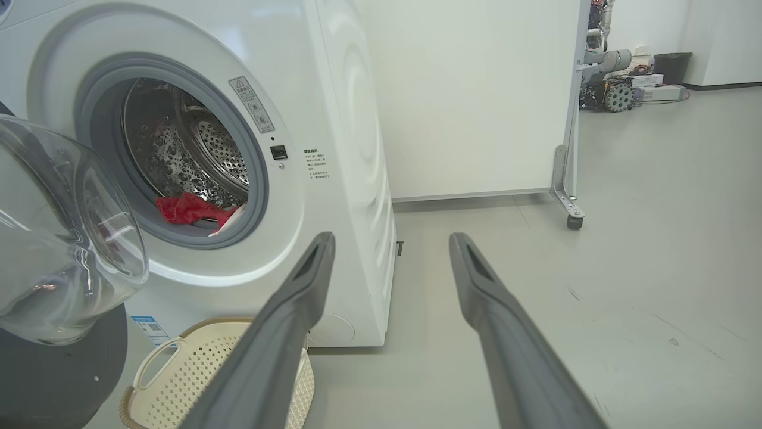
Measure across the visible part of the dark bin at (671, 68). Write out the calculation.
True size ≈ 23.6 cm
Endpoints: (653, 68), (686, 68)
Size in pixels = 686 - 653 = 33 px
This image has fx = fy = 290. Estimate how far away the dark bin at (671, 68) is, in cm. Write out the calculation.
Depth = focal length · true size / size in pixels = 290 · 23.6 / 33 = 207.4 cm
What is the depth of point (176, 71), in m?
0.36
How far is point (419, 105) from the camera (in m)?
0.86
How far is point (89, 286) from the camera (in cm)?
31.8
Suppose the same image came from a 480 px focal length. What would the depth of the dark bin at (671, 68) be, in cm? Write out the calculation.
Depth = focal length · true size / size in pixels = 480 · 23.6 / 33 = 343.3 cm
